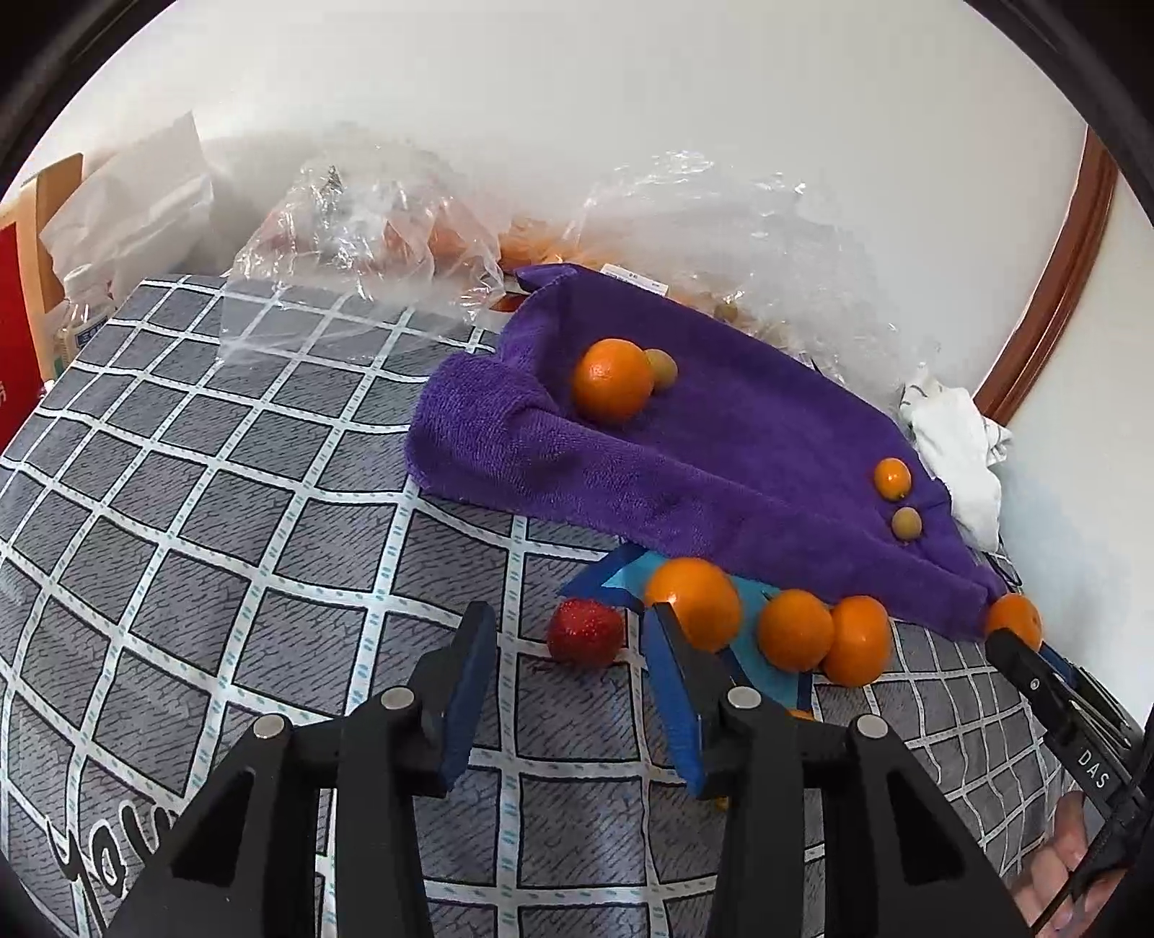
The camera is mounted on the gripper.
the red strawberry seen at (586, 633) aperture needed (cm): 2.3
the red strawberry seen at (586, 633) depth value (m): 0.125
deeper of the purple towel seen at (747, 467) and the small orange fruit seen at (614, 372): purple towel
